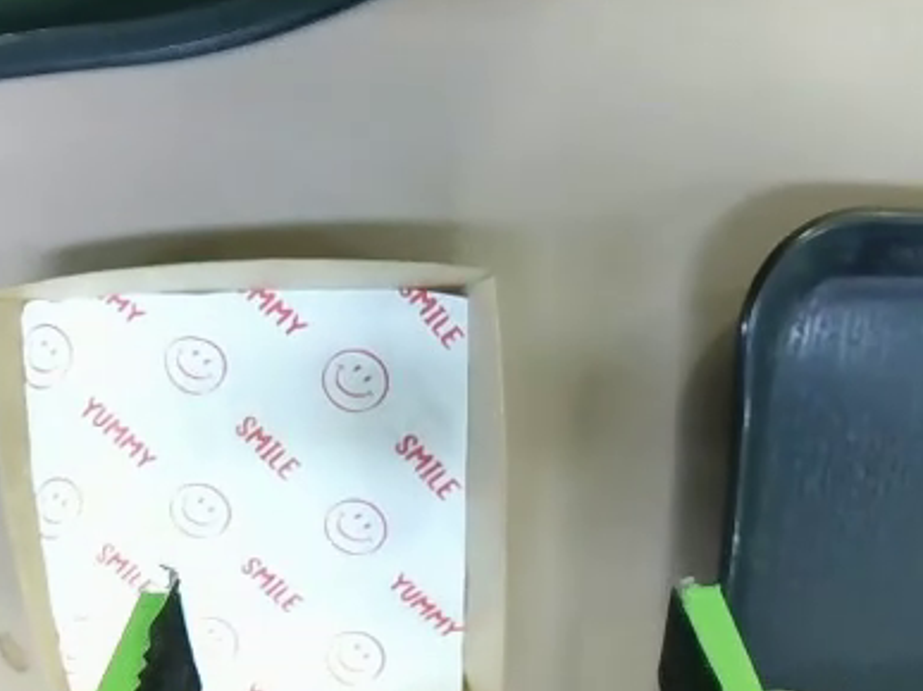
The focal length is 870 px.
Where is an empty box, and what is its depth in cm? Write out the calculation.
Location: (242, 472)
Endpoints: (9, 532), (502, 513)
Size in pixels = √((502 - 9)² + (532 - 513)²) = 493 px
Physical size ≈ 13.9 cm
Distance = focal length · physical size / size in pixels = 870 · 13.9 / 493 = 24.5 cm
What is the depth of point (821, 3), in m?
0.198
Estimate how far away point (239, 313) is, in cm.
22.5
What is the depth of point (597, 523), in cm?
24.0
